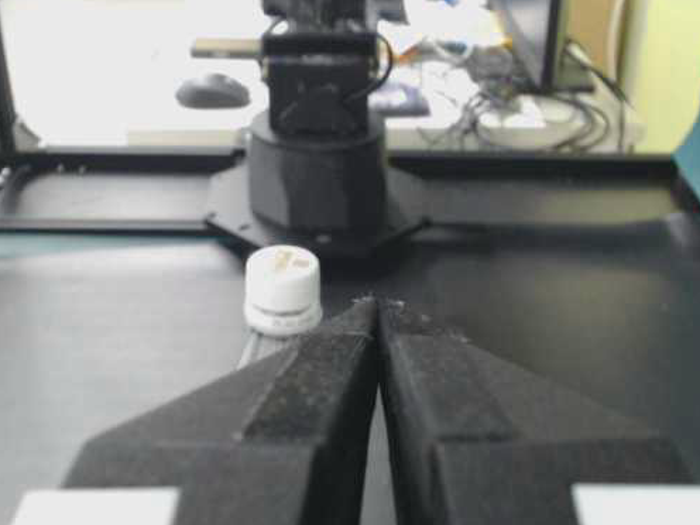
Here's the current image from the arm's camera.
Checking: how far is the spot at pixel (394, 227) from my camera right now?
~69.1 centimetres

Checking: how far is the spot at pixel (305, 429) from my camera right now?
~9.4 centimetres

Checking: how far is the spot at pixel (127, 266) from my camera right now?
~68.6 centimetres

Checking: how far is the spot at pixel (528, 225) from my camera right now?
~75.0 centimetres

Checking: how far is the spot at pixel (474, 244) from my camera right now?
~71.7 centimetres

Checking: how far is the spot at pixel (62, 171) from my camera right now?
~80.4 centimetres

